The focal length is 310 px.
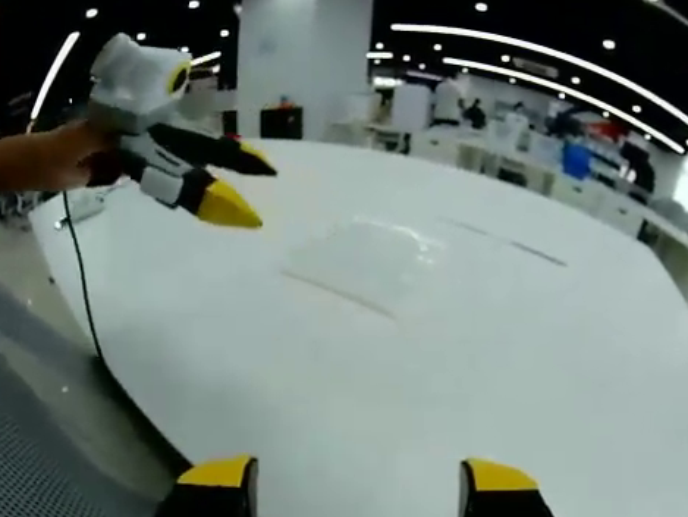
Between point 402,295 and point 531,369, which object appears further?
point 402,295

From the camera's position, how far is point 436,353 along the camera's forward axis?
0.283m

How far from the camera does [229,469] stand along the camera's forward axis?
79 millimetres

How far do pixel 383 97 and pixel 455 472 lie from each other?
277.5cm

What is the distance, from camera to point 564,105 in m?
4.249

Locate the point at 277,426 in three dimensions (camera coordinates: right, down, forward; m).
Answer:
(-0.052, 0.126, 0.208)

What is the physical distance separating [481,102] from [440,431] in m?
6.046

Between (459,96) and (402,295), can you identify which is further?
(459,96)

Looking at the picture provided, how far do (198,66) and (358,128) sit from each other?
339.3cm

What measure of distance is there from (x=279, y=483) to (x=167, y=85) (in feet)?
0.977

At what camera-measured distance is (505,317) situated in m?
0.336

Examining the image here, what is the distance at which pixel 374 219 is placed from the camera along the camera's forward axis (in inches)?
22.32

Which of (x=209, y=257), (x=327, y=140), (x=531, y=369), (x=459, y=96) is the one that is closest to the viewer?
(x=531, y=369)

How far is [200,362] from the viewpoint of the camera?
25.8 centimetres

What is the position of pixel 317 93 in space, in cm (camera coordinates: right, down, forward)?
(-24.4, -150.7, 251.8)

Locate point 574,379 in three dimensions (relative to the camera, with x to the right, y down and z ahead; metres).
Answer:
(0.249, 0.119, 0.247)

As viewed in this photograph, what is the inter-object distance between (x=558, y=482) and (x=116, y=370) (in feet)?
1.371

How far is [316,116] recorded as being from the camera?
2.604m

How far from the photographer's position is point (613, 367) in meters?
0.258

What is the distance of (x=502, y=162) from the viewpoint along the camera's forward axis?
12.540 ft

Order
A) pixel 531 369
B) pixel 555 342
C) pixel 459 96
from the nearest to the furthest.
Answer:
pixel 531 369
pixel 555 342
pixel 459 96

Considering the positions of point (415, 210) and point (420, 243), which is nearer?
point (420, 243)

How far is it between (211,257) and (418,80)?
465.9cm
